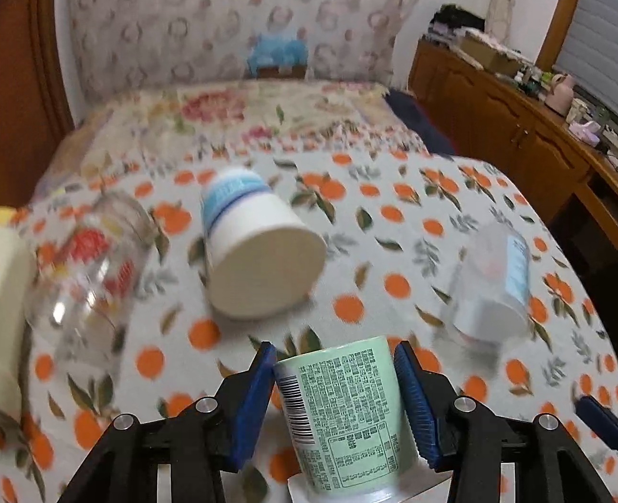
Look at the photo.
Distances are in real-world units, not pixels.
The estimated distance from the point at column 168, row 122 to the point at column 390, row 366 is 107 centimetres.
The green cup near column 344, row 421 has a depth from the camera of 8 centimetres.
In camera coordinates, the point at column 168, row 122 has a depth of 88 centimetres.
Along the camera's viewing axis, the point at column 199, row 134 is 83 centimetres out.
